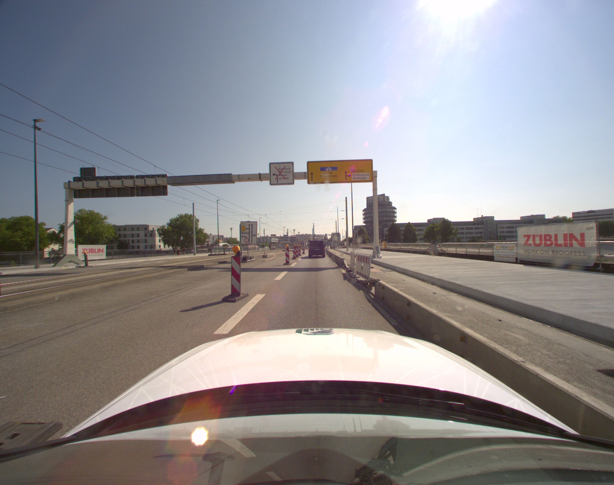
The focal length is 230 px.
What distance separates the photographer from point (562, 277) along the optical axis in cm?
744

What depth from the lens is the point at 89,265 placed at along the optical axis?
22.7 m

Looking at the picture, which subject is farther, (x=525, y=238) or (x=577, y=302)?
(x=525, y=238)

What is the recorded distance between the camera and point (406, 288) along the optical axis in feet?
24.2

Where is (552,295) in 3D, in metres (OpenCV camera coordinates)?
(5.66, 1.26, 5.40)

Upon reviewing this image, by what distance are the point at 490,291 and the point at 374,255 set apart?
50.3ft

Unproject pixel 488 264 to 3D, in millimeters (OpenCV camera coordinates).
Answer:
(8844, 1162, 11467)

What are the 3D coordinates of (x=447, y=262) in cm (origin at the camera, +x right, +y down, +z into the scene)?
(802, 123, 1357)

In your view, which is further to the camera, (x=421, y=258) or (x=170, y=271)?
(x=421, y=258)

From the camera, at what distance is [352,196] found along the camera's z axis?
3476 centimetres

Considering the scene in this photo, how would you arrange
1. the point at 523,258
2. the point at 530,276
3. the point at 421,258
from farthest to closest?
the point at 421,258 → the point at 523,258 → the point at 530,276

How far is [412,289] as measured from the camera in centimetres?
734

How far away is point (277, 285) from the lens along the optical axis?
27.1 ft

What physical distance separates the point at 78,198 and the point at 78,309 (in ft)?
79.5

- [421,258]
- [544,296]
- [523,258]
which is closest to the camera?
[544,296]

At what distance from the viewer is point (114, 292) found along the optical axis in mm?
7118

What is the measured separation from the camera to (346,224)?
135ft

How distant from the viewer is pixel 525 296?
5.43 metres

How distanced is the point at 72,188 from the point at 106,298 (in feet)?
76.6

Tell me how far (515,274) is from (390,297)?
6431 mm

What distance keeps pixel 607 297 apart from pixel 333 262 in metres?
14.3

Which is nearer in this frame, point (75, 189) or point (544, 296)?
point (544, 296)

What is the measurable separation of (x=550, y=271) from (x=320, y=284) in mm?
8609
